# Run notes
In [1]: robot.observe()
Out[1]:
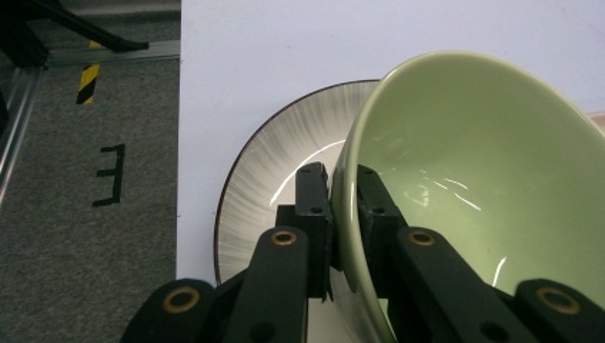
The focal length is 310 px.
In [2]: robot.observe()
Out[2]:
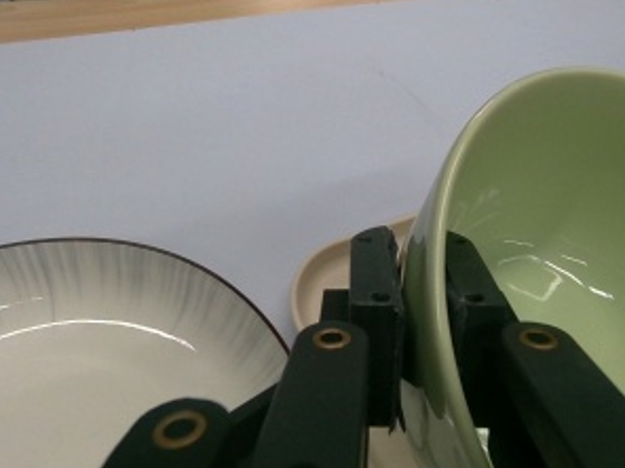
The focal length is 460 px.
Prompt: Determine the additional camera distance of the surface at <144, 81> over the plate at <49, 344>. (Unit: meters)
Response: Something like 0.113 m.

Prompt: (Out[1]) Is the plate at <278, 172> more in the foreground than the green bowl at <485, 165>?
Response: nope

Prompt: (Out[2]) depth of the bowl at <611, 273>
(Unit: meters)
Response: 0.116 m or so.

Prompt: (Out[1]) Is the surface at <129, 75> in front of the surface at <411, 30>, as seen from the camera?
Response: nope

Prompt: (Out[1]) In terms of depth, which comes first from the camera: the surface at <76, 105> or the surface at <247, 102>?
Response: The surface at <247, 102> is nearer.

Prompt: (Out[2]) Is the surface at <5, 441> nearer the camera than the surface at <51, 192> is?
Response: yep

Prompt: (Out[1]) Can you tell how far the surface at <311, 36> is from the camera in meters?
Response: Its depth is about 0.247 m.

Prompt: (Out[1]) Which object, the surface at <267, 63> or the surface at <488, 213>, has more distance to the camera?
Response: It would be the surface at <267, 63>.

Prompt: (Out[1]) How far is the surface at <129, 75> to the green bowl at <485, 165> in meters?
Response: About 1.140 m.

